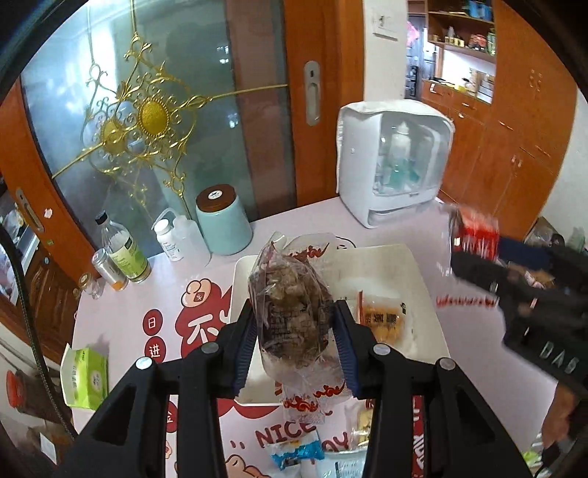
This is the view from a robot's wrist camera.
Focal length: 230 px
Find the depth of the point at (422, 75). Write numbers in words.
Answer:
Sixty-four inches.
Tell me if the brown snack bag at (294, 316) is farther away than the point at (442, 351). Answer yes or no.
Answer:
No.
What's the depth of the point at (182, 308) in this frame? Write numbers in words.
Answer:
Seventeen inches.
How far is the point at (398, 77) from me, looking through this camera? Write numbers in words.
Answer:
Seventeen inches.
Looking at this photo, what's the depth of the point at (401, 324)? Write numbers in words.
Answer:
Thirteen inches.
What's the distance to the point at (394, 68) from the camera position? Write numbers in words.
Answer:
Sixteen inches.
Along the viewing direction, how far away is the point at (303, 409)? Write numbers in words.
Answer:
Four inches.
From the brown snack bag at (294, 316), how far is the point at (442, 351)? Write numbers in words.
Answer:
Twelve inches.
